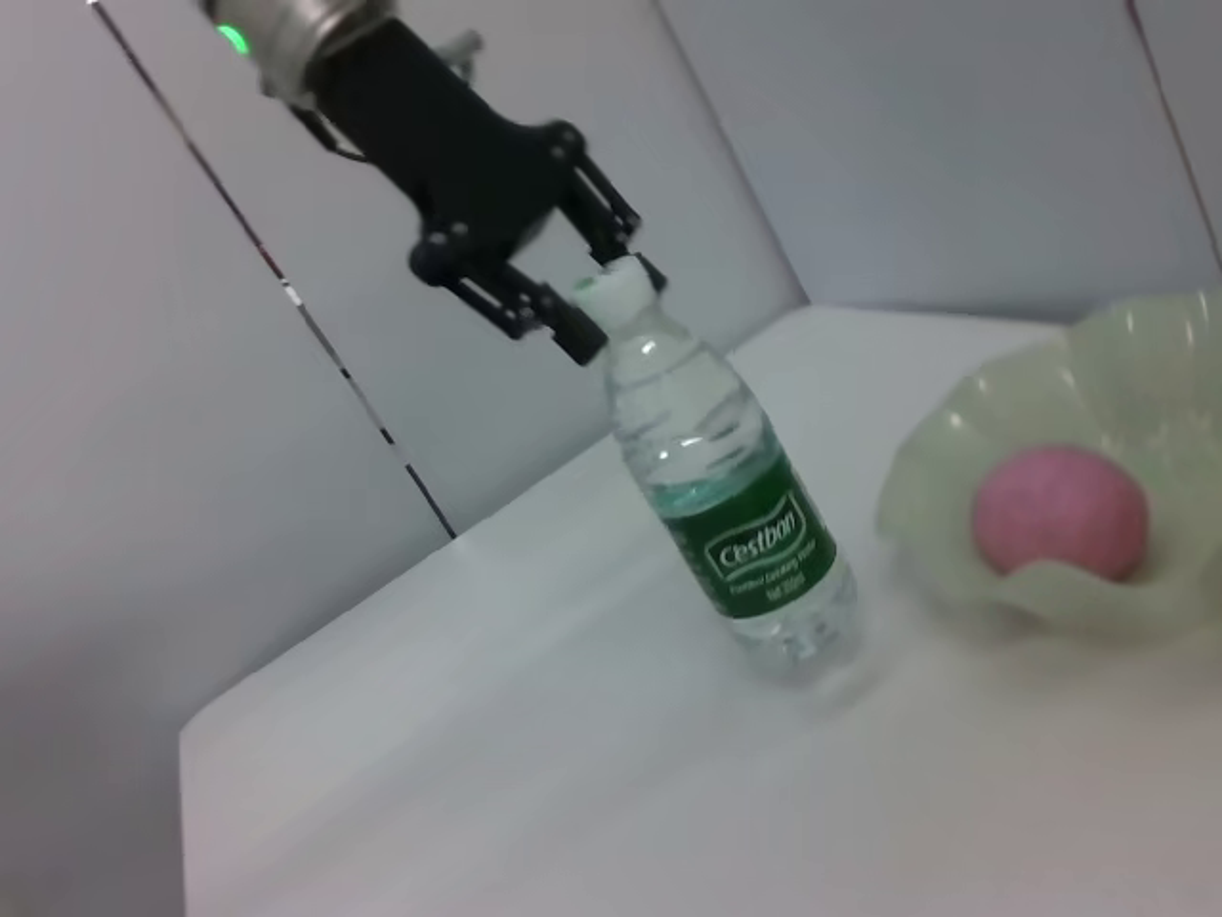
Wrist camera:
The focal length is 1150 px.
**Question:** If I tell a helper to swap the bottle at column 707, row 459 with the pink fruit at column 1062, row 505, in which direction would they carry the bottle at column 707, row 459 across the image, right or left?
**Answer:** right

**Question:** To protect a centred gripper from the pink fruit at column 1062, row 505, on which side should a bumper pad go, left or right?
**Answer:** right

